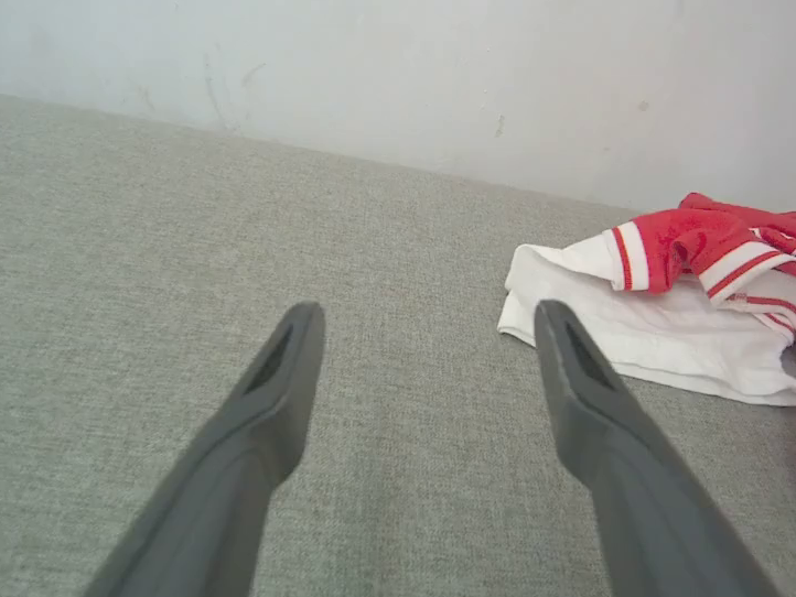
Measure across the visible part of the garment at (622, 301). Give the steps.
Actual span: about 13.7 cm
Opposite edges: (511, 266), (782, 353)
Apparent span = sqrt((782 - 511)^2 + (353 - 266)^2) = 285 px
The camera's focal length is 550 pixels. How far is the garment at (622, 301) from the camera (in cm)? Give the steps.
Depth = focal length * actual span / apparent span = 550 * 13.7 / 285 = 26.4 cm
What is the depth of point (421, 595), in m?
0.145
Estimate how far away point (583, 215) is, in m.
0.372
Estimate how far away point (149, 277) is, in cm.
21.7
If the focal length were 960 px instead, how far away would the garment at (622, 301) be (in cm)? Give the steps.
Depth = focal length * actual span / apparent span = 960 * 13.7 / 285 = 46.1 cm
